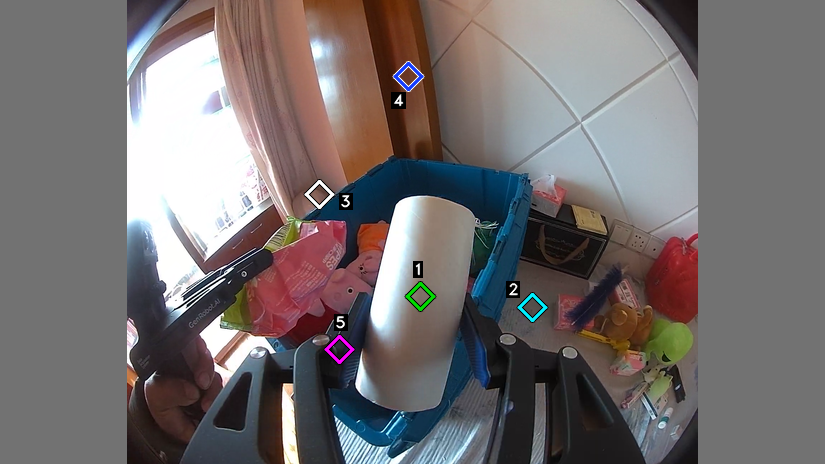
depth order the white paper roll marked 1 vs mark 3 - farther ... mark 3
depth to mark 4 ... 49.9 cm
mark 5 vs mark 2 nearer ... mark 5
